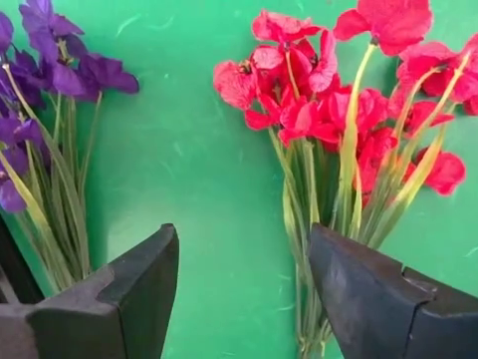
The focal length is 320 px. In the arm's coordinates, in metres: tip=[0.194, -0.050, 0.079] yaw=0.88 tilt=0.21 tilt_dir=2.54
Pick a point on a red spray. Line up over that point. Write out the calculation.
Red spray: pixel (344, 110)
Spot straight below the gripper: (236, 194)
Error right in the image ≈ 0.051 m
Error up in the image ≈ 0.047 m
Image right, in the arm's axes = (cos(yaw), sin(yaw)) = (cos(0.88), sin(0.88)) = (0.637, 0.771)
Image up, in the arm's axes = (-sin(yaw), cos(yaw)) = (-0.771, 0.637)
Move = error right * image right + error up * image up = 0.051 * (0.637, 0.771) + 0.047 * (-0.771, 0.637) = (-0.004, 0.069) m
Target = tip + move = (0.194, -0.050) + (-0.004, 0.069) = (0.190, 0.019) m
Distance to move = sqrt((-0.004)^2 + 0.069^2) = 0.069 m
Lined up to begin with (within 0.02 m)? 0.069 >= 0.02, so no
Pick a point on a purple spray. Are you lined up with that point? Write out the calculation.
Purple spray: pixel (4, 90)
Spot straight below the gripper: (236, 194)
Error right in the image ≈ -0.118 m
Error up in the image ≈ 0.058 m
Image right, in the arm's axes = (cos(yaw), sin(yaw)) = (cos(0.88), sin(0.88)) = (0.637, 0.771)
Image up, in the arm's axes = (-sin(yaw), cos(yaw)) = (-0.771, 0.637)
Move = error right * image right + error up * image up = -0.118 * (0.637, 0.771) + 0.058 * (-0.771, 0.637) = (-0.120, -0.054) m
Target = tip + move = (0.194, -0.050) + (-0.120, -0.054) = (0.074, -0.104) m
Distance to move = sqrt((-0.120)^2 + (-0.054)^2) = 0.132 m
Lined up (within 0.02 m)? 0.132 >= 0.02, so no
